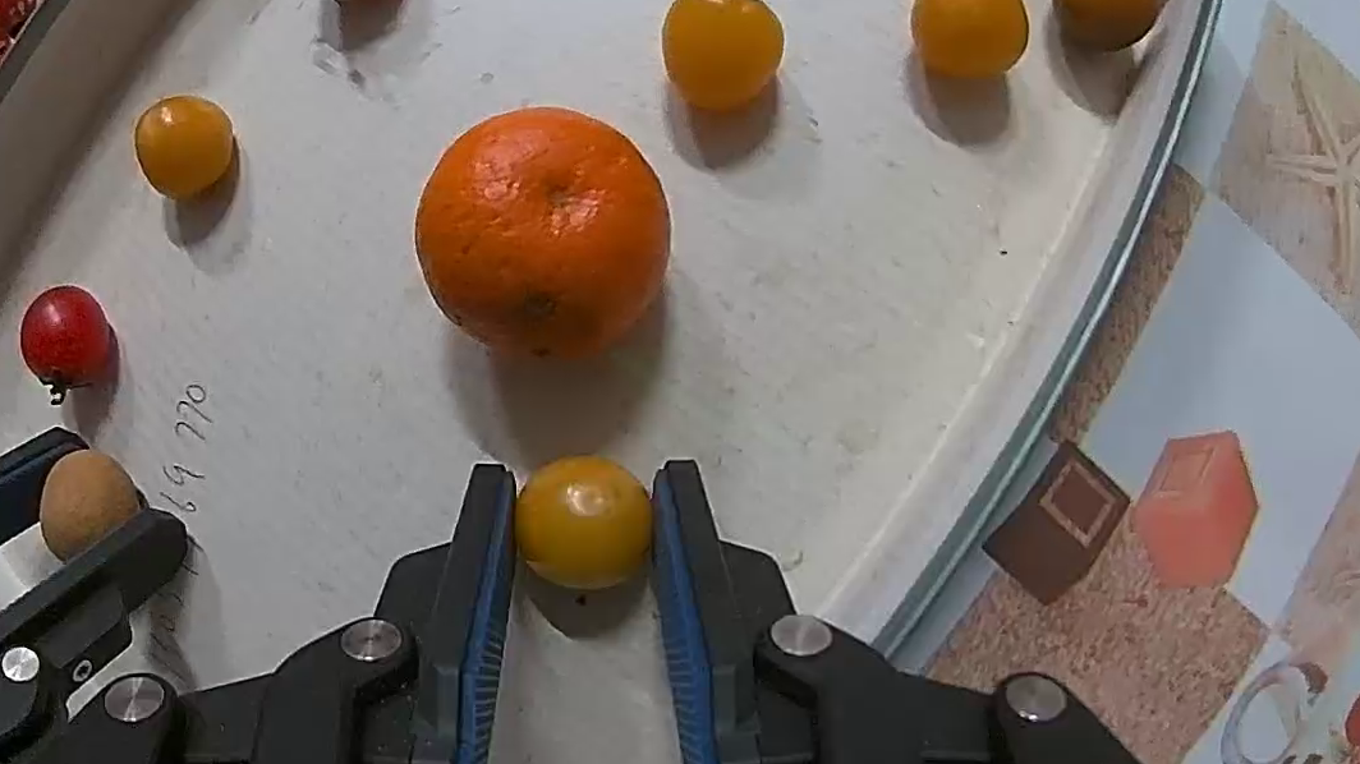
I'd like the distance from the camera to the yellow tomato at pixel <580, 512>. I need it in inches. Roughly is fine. About 4 inches
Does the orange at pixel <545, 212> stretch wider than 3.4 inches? No
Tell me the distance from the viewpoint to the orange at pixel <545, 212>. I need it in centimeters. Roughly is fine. About 11 centimeters
